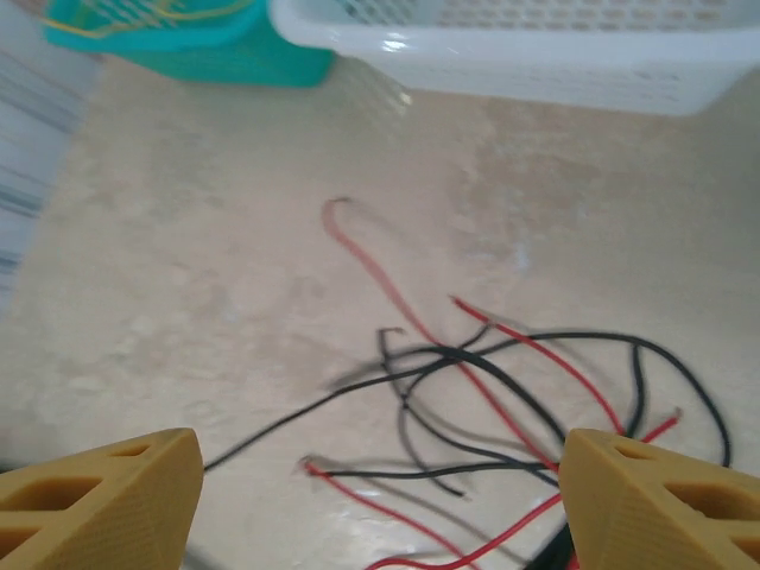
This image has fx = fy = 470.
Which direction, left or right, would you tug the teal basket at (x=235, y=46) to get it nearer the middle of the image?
Right.
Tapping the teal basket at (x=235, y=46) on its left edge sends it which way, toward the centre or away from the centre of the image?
Toward the centre.
